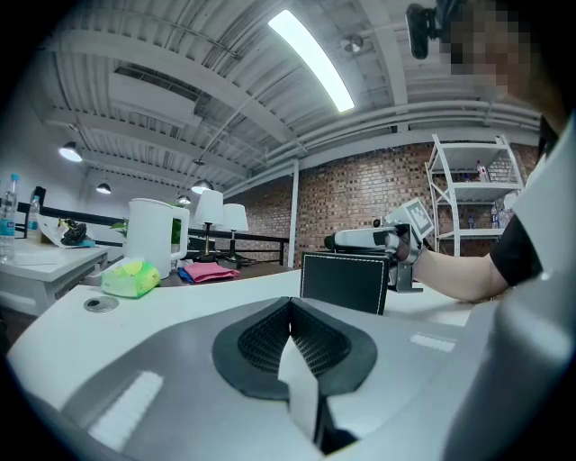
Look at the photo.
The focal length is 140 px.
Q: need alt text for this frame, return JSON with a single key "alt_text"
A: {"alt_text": "Fisheye view over a white table in a room with a brick wall, with a person's arm on the right by a black box and household items on the left."}
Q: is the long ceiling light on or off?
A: The long ceiling light is on.
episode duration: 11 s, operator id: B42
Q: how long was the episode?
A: 11 s
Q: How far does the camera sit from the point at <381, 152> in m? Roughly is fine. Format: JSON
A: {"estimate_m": 1.9}
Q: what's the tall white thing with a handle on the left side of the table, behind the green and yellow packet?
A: It looks like a white electric kettle.
